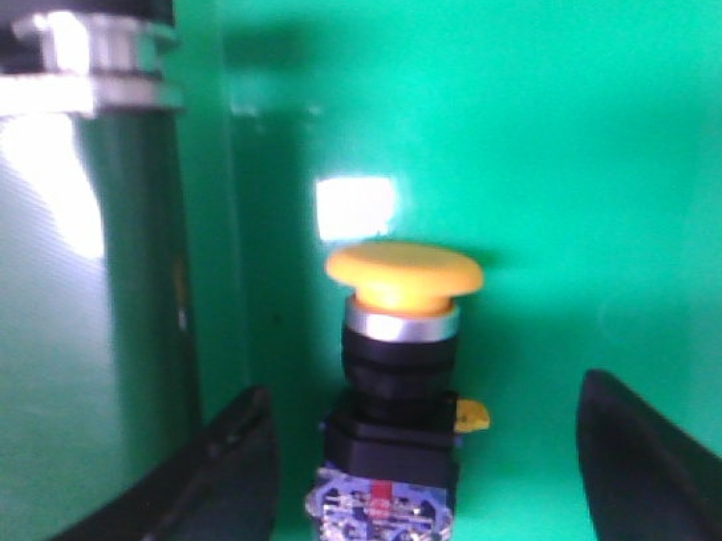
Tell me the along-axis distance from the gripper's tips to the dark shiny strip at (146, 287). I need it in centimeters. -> 1 cm
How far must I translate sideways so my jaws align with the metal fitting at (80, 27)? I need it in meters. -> left 0.06 m
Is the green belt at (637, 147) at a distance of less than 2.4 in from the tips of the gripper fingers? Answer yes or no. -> no
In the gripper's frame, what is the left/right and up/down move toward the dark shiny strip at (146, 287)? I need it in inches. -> left 2 in, up 1 in
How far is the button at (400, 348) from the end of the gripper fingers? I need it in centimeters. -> 4 cm
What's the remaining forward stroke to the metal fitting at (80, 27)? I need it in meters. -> 0.02 m
